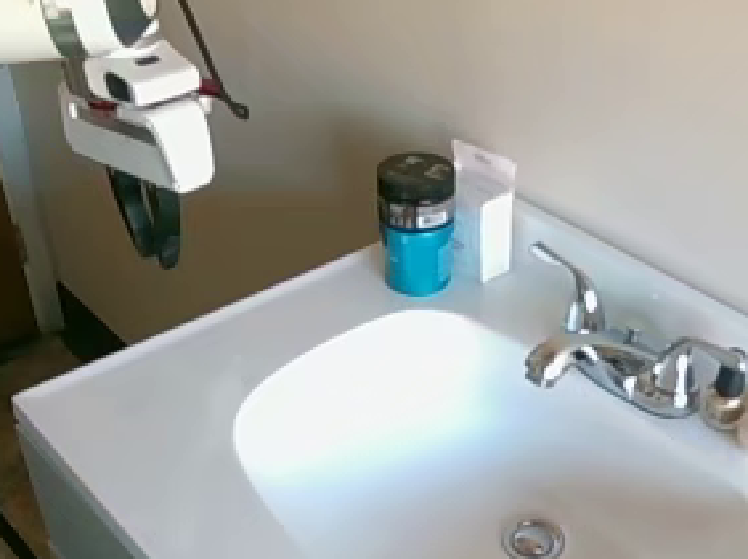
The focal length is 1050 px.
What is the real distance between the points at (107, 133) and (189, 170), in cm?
11.3
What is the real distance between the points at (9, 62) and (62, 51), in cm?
4.2
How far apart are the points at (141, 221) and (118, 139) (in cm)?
9.6
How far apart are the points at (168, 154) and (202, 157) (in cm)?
3.2
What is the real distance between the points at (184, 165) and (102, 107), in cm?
10.0
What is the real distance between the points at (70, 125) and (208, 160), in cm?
18.7
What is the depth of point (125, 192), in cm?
98.8
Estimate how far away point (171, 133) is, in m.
0.880
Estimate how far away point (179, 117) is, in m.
0.885
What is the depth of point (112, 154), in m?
0.960
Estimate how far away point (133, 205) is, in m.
0.997
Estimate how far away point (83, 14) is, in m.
0.776
